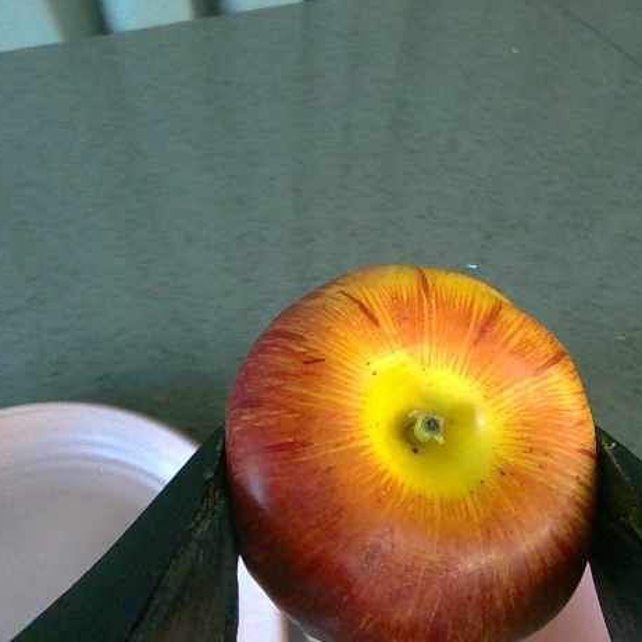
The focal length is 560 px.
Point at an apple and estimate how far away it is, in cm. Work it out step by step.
Location: (410, 434)
Edge pixels: (225, 453), (595, 453)
Size in the image = 595 - 225 = 370 px
Actual size ~ 5.8 cm
Depth = focal length * actual size / size in the image = 560 * 5.8 / 370 = 8.8 cm
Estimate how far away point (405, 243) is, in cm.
36.0
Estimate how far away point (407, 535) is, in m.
0.076
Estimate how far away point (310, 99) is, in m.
0.444
